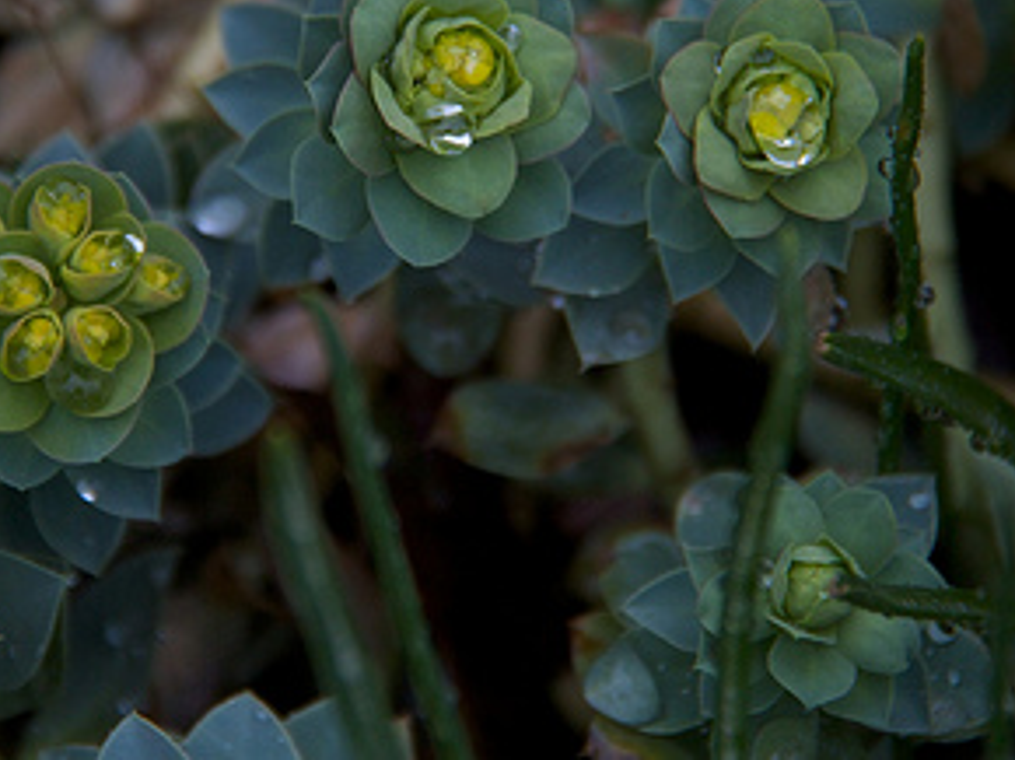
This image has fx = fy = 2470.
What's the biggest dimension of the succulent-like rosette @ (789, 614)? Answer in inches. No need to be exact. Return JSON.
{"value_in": 2}

